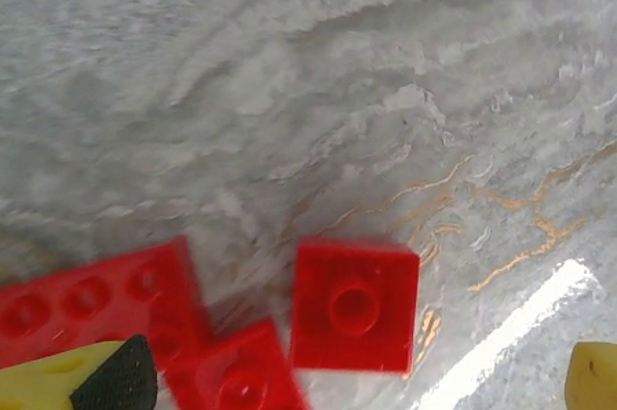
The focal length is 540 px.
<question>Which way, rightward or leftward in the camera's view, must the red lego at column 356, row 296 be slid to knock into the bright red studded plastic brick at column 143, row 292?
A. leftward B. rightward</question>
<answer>A</answer>
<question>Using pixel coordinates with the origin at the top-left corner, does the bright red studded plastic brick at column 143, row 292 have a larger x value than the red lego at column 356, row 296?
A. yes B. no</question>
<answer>B</answer>
